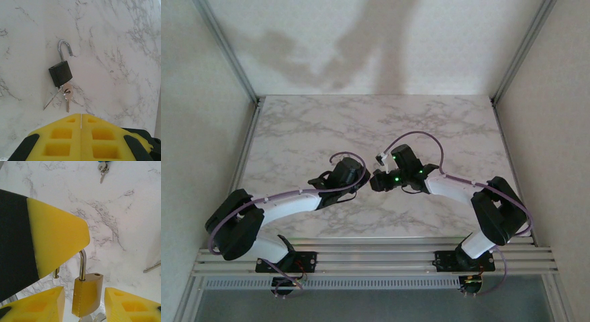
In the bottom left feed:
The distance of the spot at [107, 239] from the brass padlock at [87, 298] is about 0.11m.
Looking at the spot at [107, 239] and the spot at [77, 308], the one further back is the spot at [107, 239].
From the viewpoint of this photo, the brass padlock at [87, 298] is 0.09m away.
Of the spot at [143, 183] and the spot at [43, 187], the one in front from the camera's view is the spot at [143, 183].
